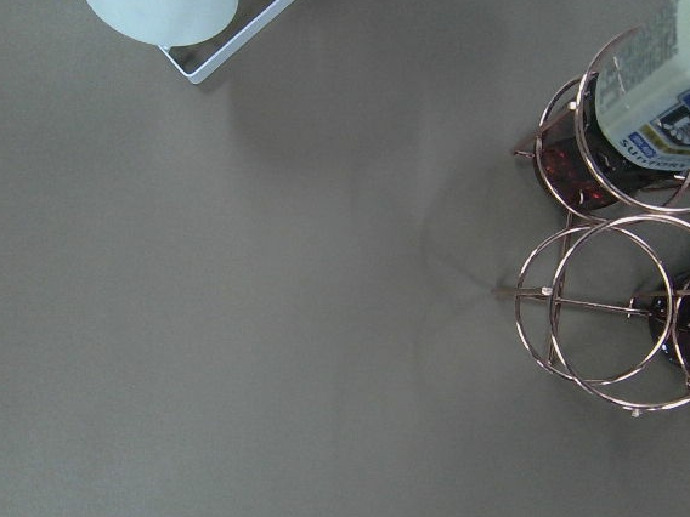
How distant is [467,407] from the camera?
0.363 m

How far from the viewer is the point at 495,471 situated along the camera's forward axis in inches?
14.21

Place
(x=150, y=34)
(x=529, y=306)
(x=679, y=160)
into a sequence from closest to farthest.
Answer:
(x=679, y=160), (x=150, y=34), (x=529, y=306)

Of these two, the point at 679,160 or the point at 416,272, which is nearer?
the point at 679,160

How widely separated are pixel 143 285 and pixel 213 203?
0.230ft

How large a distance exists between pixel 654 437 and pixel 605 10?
0.280m

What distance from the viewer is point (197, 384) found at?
0.368 m

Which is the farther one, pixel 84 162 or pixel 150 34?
pixel 84 162

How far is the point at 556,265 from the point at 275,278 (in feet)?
0.600

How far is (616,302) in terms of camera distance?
361mm

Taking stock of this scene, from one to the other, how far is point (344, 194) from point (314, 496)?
0.197 meters

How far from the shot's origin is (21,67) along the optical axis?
1.231 ft

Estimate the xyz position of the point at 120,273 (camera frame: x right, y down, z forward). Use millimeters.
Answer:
(-146, 10, 371)

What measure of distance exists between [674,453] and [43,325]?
0.419m

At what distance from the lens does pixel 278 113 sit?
1.214 feet

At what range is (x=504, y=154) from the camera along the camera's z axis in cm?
36.5

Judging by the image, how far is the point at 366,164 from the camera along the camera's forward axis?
368 millimetres

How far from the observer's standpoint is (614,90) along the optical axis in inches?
9.23

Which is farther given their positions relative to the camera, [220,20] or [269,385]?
[269,385]

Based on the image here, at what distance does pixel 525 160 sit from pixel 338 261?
13.7 centimetres

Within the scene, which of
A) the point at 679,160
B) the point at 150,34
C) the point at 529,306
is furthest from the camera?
the point at 529,306

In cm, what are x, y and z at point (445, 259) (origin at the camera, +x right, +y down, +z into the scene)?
(6.5, 0.0, 36.5)

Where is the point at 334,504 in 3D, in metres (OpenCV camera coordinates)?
(-0.007, 0.159, 0.363)
